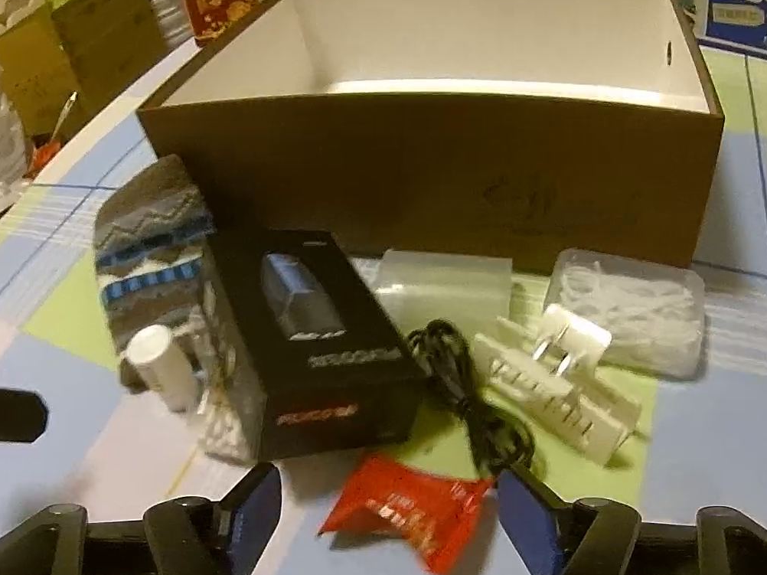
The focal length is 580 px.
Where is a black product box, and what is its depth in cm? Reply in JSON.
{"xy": [319, 374], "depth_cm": 23.6}
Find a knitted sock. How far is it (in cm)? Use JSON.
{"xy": [153, 224], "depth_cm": 34.0}
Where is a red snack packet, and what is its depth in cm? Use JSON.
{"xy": [434, 511], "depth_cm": 22.4}
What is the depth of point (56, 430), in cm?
31.9
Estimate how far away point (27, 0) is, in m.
1.184
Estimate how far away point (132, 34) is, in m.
1.223
